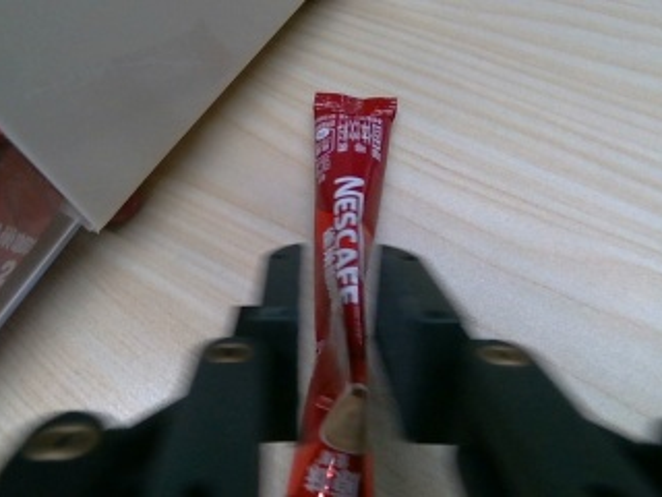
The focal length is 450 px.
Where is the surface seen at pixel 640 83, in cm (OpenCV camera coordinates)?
(10.4, -5.6, 16.0)

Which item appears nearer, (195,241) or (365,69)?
(195,241)

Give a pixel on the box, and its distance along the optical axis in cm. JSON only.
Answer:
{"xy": [96, 94], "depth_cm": 9.3}

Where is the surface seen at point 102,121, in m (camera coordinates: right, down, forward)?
(-0.052, -0.029, 0.098)

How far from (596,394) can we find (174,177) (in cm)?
13.4

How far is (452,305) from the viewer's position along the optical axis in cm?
7.6

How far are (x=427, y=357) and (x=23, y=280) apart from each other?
9.6cm

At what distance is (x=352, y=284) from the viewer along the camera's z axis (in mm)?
92

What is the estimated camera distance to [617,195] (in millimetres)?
141

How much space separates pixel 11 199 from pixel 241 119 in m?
0.08

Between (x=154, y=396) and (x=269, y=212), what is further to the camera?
(x=269, y=212)

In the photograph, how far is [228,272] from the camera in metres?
0.13

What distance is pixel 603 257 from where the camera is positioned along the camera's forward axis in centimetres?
13.2

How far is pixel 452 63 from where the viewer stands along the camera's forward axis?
0.538 feet

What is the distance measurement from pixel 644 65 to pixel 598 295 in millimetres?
91

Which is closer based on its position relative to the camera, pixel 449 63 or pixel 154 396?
pixel 154 396

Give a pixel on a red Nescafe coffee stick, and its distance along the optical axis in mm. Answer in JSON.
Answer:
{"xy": [354, 172], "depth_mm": 113}

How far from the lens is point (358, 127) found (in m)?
0.13

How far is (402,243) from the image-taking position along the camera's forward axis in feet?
0.44
